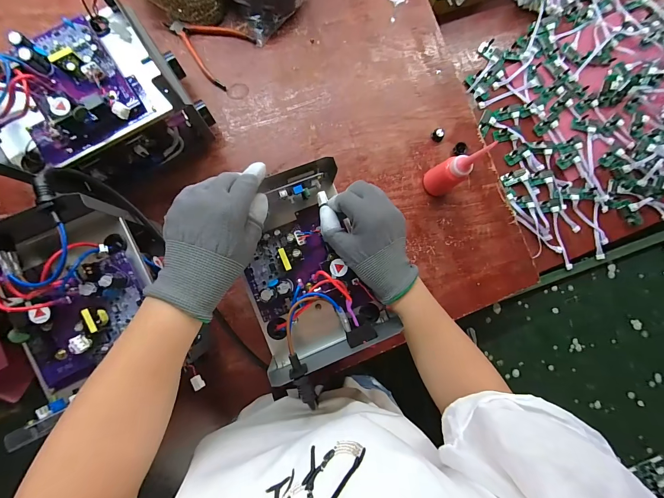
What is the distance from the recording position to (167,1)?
18.93 inches

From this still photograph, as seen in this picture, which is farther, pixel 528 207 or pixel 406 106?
pixel 528 207

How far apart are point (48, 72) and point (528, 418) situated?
1.970 ft

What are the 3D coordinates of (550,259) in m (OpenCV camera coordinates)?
(0.450, 0.022, 0.631)

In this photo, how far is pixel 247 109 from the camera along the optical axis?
52.5 cm

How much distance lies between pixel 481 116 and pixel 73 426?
0.783 metres

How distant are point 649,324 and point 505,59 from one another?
653 mm

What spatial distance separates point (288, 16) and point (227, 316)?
52.8 cm

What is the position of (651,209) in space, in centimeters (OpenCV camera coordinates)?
(68.1, -8.4, 65.2)

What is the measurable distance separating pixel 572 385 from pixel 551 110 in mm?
588

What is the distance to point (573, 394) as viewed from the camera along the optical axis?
2.123 feet

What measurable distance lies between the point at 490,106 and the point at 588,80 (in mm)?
227

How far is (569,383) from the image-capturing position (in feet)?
2.116

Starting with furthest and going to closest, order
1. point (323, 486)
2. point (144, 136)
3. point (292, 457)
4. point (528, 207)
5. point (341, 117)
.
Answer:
point (528, 207) → point (341, 117) → point (144, 136) → point (292, 457) → point (323, 486)

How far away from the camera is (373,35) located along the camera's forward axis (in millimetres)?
551

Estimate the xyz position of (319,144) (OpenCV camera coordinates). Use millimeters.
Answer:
(-22, -181, 528)

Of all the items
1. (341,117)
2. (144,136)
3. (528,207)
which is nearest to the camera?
(144,136)

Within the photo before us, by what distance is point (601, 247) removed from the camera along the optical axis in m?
0.647

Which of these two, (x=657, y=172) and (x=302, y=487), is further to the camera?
(x=657, y=172)

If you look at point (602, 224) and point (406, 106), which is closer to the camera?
point (406, 106)

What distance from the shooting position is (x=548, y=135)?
0.659 meters

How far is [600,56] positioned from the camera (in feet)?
2.169

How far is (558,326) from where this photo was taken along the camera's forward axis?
655mm
